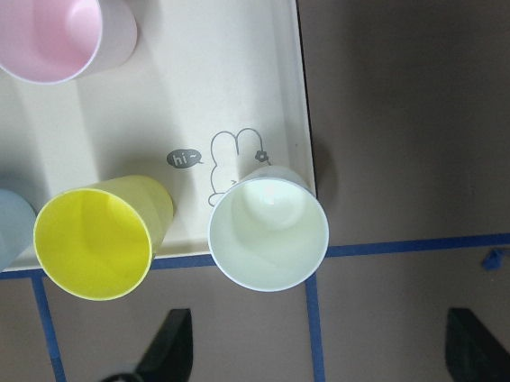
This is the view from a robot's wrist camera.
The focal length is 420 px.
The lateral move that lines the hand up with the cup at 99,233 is 159 mm left.
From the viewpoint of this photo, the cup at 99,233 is 319 mm away.
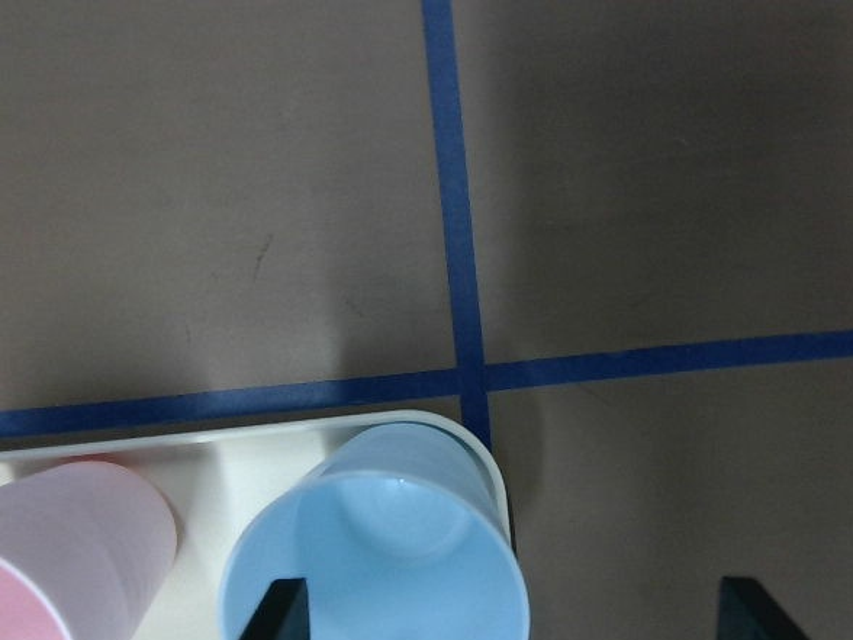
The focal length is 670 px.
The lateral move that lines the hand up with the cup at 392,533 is 41 mm left.
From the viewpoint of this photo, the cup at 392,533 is 248 mm away.
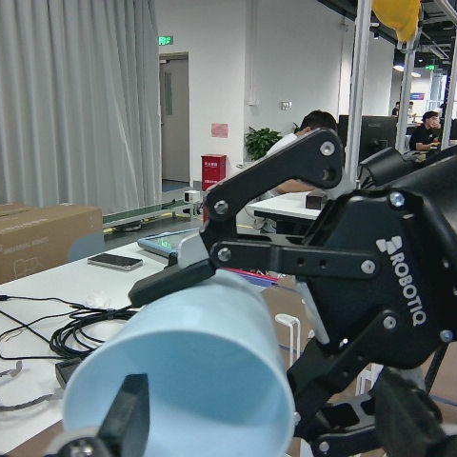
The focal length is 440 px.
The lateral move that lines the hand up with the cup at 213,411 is 20 mm left.
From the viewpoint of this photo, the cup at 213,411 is 174 mm away.
